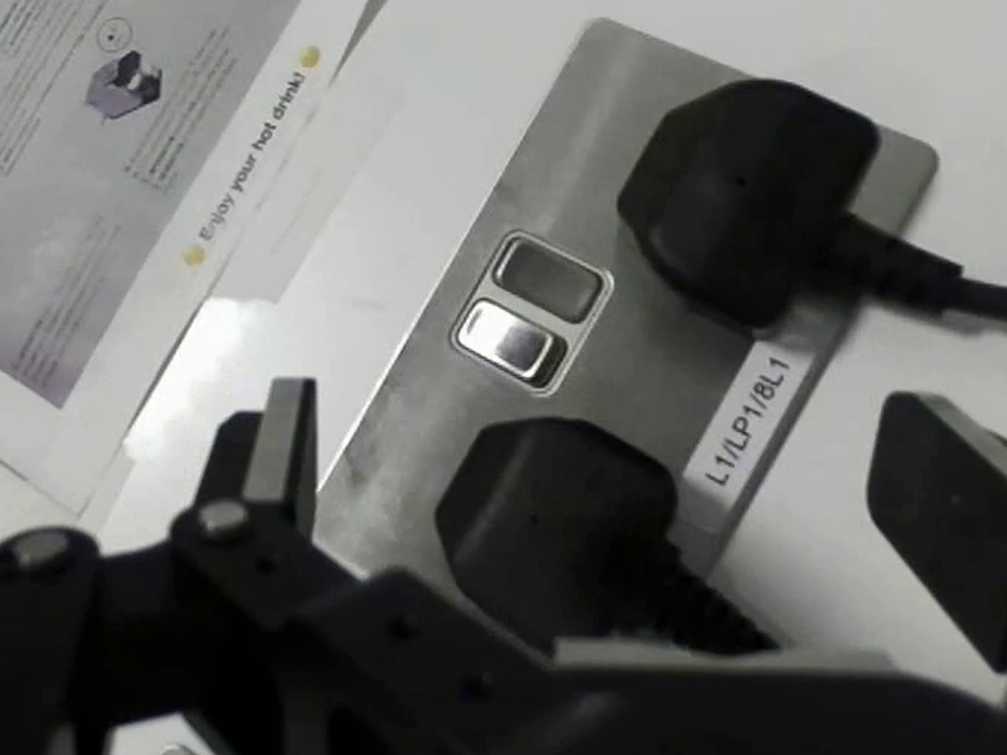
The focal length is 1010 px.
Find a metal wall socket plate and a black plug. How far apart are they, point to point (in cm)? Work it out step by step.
Metal wall socket plate: at (692, 388), depth ≈ 23.0 cm
Black plug: at (554, 517), depth ≈ 21.0 cm
Offset in the image plane ≈ 4.3 cm
Depth offset = 23.0 − 21.0 = 2.0 cm
Total distance = √(offset in the image plane² + depth offset²) = √(4.3² + 2.0²) = 4.7 cm
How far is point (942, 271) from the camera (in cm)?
20.6
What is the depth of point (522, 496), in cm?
21.3
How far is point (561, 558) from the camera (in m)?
0.21
